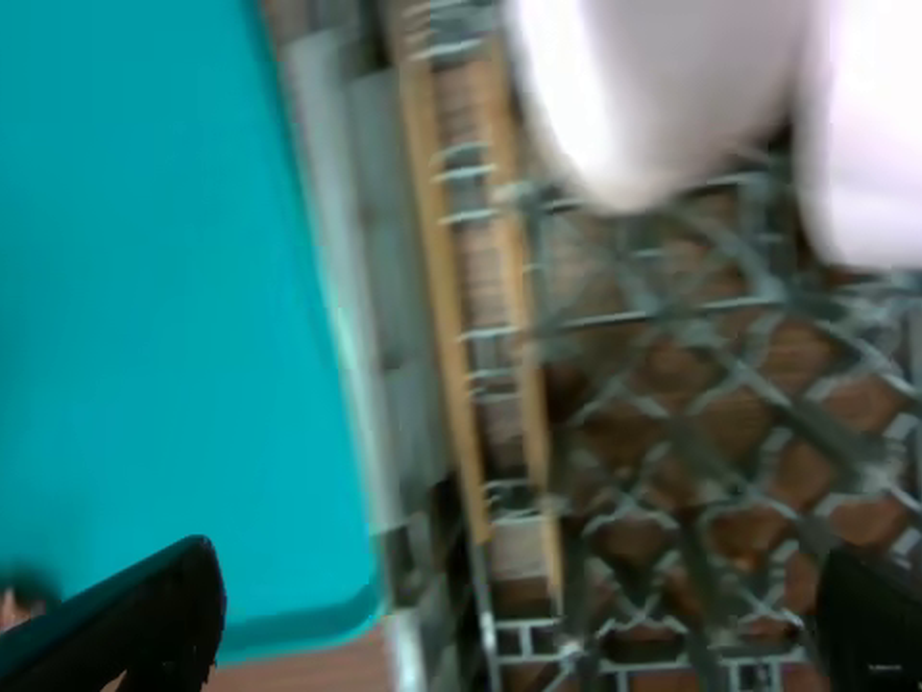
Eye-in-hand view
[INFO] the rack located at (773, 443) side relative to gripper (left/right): right
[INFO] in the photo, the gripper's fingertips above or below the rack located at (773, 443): below
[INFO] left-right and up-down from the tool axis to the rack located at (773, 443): right: 4.4 in; down: 3.3 in
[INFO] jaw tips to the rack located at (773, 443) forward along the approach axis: 6.4 in
